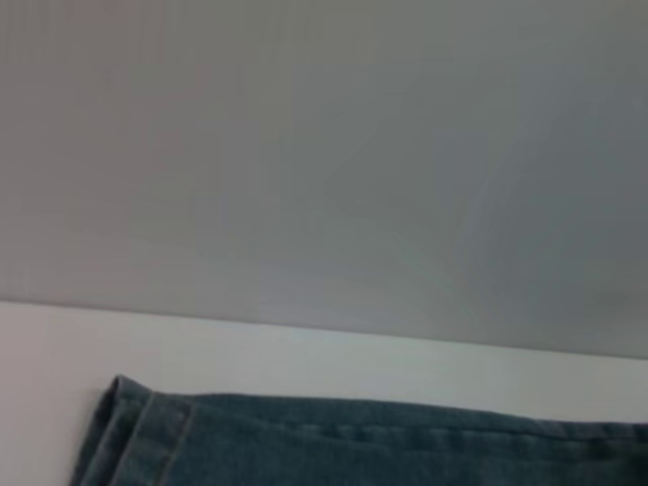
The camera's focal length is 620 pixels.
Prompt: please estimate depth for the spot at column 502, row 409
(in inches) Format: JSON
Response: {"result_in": 13.5}

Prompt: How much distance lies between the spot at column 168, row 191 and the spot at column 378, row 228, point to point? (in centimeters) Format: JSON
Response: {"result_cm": 10.8}

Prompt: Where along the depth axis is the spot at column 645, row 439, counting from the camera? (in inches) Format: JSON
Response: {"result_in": 13.8}

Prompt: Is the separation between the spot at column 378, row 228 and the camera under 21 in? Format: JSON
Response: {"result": true}

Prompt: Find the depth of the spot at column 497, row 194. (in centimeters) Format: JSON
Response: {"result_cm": 32.3}

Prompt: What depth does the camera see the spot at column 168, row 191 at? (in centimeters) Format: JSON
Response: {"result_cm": 28.8}

